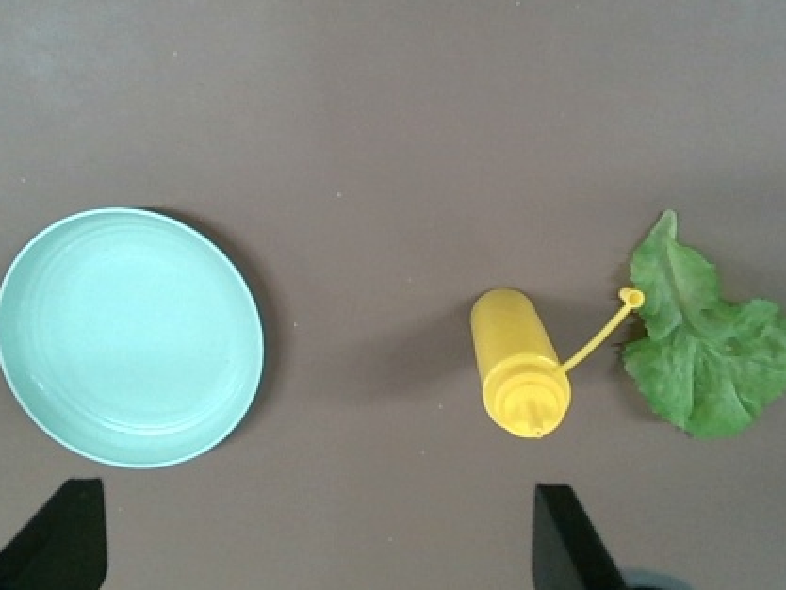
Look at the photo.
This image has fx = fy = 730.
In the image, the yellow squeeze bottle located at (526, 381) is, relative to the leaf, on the left.
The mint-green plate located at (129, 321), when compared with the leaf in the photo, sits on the left.
